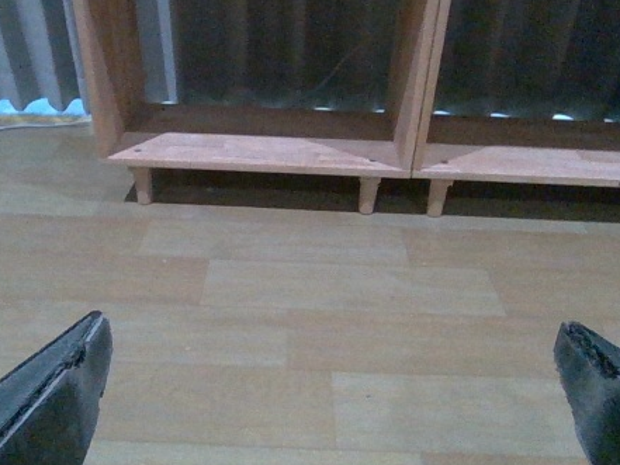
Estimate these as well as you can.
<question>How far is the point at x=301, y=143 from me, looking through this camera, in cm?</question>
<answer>120.2 centimeters</answer>
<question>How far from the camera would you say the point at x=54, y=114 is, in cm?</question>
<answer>148.0 centimeters</answer>
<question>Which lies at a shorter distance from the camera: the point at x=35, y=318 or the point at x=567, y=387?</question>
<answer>The point at x=567, y=387</answer>
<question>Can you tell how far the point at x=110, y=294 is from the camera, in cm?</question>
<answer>89.0 centimeters</answer>
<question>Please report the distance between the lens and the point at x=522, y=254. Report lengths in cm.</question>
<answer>104.0 centimeters</answer>
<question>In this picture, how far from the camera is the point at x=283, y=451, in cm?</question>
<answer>67.5 centimeters</answer>
